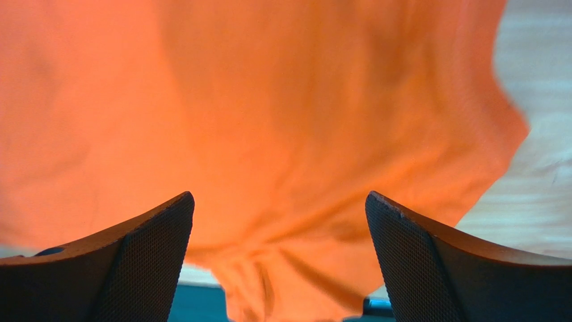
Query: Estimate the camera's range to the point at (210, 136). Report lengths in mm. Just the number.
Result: 221
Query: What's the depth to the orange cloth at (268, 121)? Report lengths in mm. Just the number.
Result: 206
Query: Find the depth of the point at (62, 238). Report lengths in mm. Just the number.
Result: 324
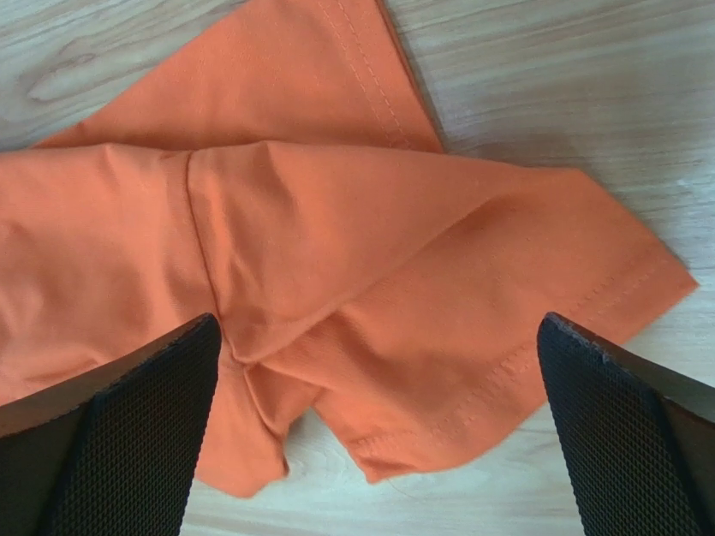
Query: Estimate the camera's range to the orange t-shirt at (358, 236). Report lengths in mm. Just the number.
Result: 189
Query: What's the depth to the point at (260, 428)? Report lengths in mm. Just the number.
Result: 219
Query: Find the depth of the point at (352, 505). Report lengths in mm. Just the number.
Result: 255
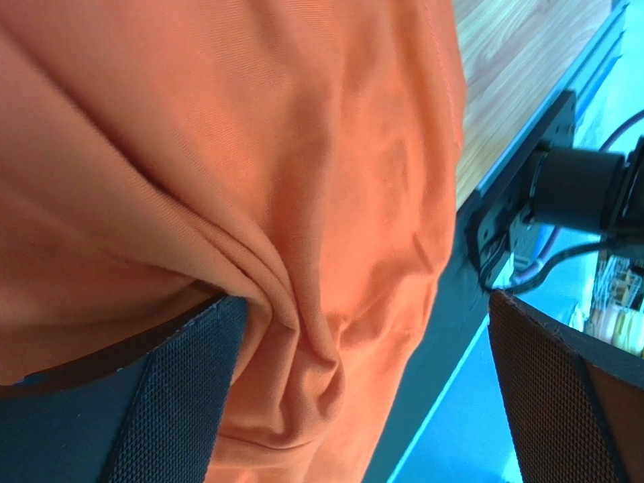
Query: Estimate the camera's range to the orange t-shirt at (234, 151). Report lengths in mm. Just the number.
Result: 141
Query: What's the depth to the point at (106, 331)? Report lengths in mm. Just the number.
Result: 124
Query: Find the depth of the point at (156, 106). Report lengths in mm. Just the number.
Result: 118
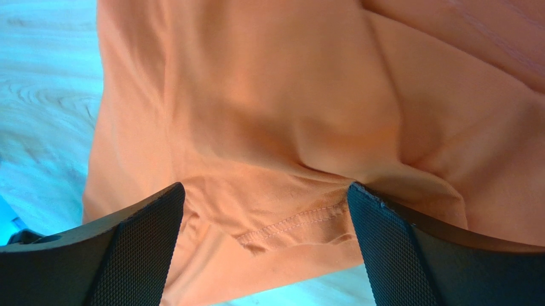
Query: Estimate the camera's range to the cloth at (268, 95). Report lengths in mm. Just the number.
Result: 137
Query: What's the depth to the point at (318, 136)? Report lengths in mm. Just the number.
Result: 136
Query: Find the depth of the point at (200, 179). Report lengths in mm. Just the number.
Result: 185
